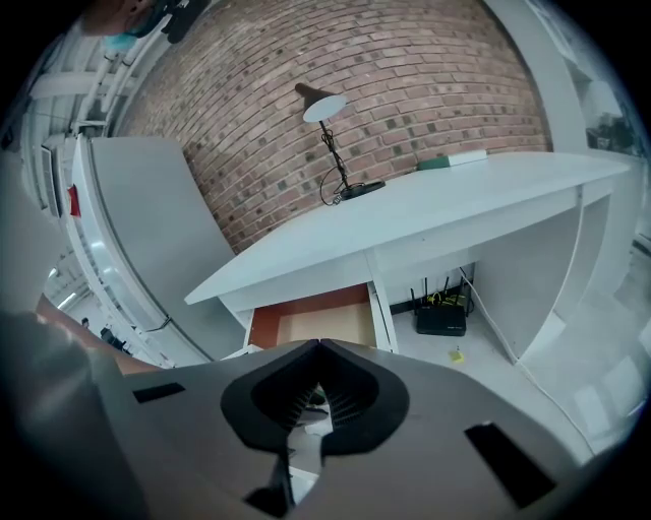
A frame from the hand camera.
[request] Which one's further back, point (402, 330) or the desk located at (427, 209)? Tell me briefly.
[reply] It's point (402, 330).
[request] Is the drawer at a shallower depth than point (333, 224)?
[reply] Nope
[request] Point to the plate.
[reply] I can't find the plate in this picture.
